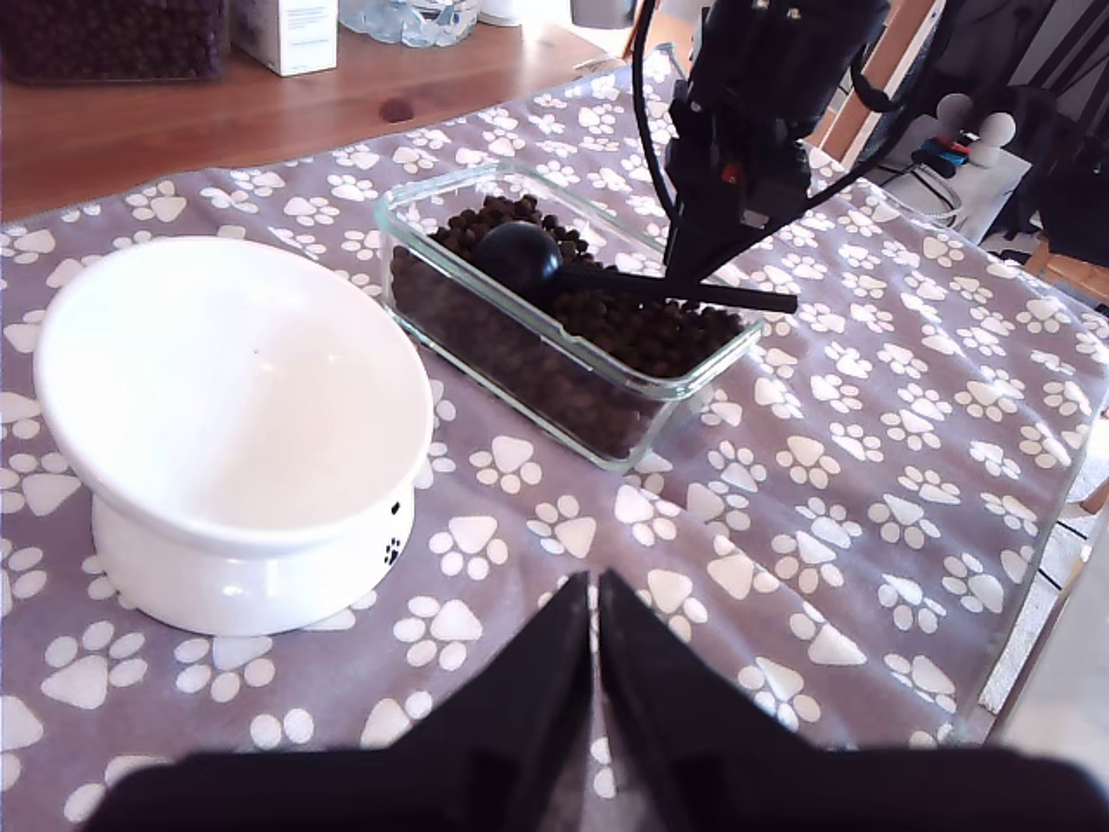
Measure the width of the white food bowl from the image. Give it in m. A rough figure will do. 0.13m
